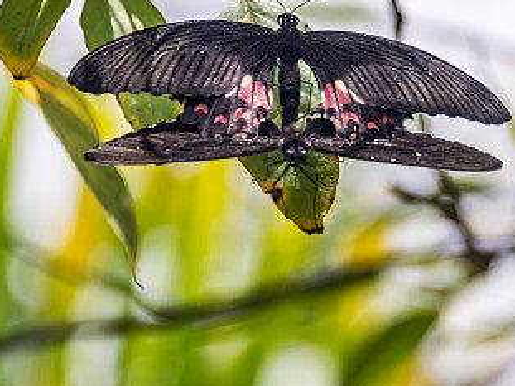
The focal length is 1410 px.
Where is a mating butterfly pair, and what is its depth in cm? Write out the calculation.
Pixel: (245, 96)
Endpoints: (70, 80), (507, 113)
Apparent span = sqrt((507 - 70)**2 + (113 - 80)**2) = 438 px
Real span ~ 9.9 cm
Depth = focal length * real span / apparent span = 1410 * 9.9 / 438 = 31.9 cm
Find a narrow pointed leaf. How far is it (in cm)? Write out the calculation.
Pixel: (78, 143)
Endpoints: (37, 65), (138, 252)
Apparent span = sqrt((138 - 37)**2 + (252 - 65)**2) = 213 px
Real span ~ 5.6 cm
Depth = focal length * real span / apparent span = 1410 * 5.6 / 213 = 37.1 cm
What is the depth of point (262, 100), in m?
0.32
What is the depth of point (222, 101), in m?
0.31
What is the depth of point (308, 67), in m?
0.33
